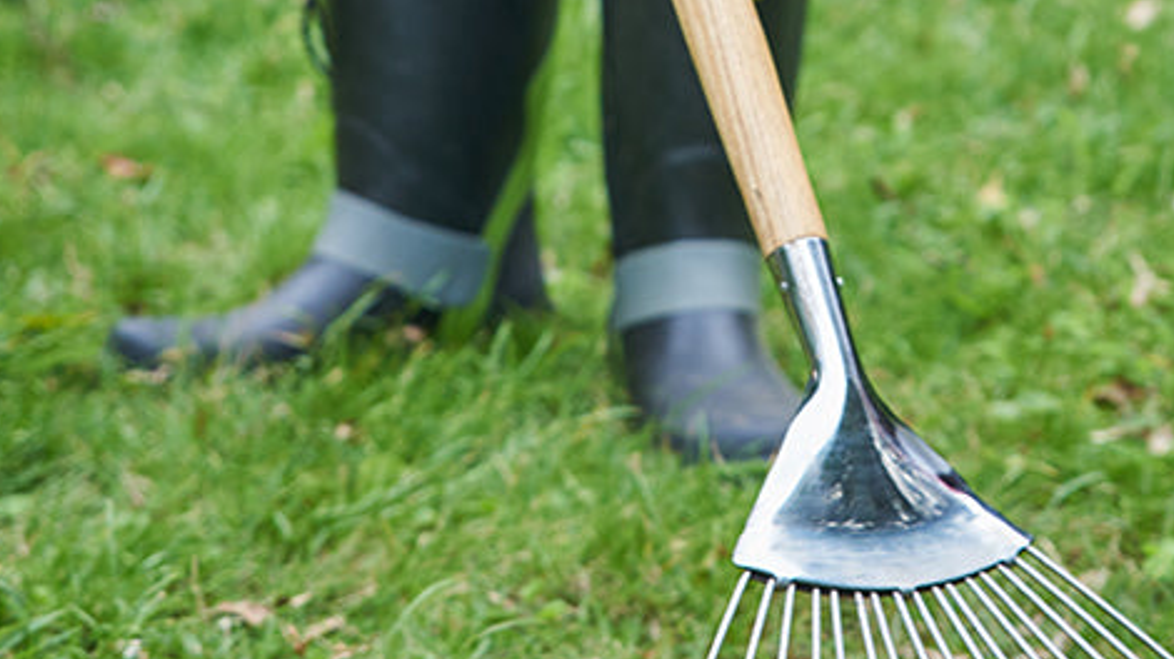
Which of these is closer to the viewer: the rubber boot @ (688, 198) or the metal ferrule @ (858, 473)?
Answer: Going with the metal ferrule.
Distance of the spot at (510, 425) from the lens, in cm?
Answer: About 181 cm.
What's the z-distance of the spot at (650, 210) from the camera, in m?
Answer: 1.81 m, roughly.
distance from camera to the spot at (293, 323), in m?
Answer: The depth is 1.84 m.
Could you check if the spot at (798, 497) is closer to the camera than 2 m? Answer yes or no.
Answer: Yes.
